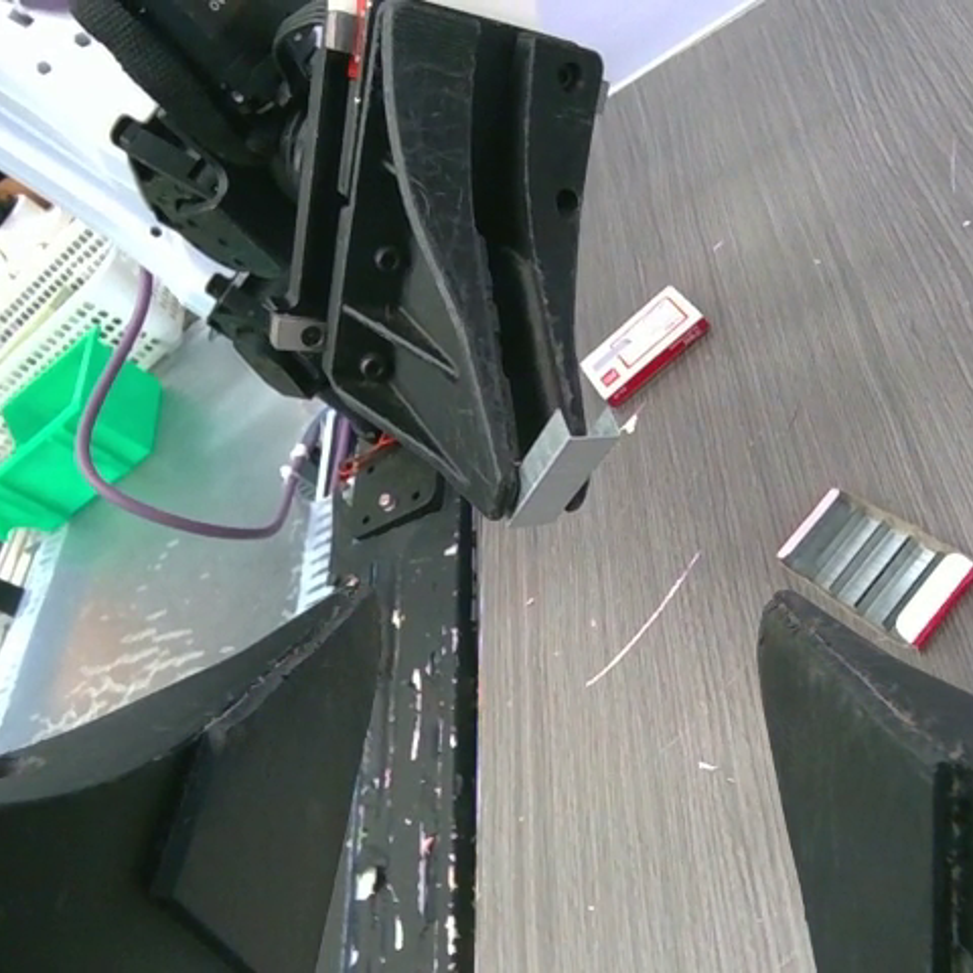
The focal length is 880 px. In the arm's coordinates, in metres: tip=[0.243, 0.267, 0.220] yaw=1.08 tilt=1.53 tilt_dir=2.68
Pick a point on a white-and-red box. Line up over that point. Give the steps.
White-and-red box: at (665, 325)
Where the gripper would land: (882, 872)
Error right in the picture ≈ -0.053 m
Error up in the picture ≈ 0.284 m
Picture right, in the arm's axes = (cos(yaw), sin(yaw)) = (cos(1.08), sin(1.08)) = (0.471, 0.882)
Picture up, in the arm's axes = (-sin(yaw), cos(yaw)) = (-0.882, 0.471)
Move = error right × picture right + error up × picture up = -0.053 × (0.471, 0.882) + 0.284 × (-0.882, 0.471) = (-0.275, 0.087) m
New position = tip + move = (0.243, 0.267) + (-0.275, 0.087) = (-0.032, 0.354) m
Length of the move = √((-0.275)² + 0.087²) = 0.288 m
Lined up before the move (within 0.02 m)? 0.288 ≥ 0.02, so no
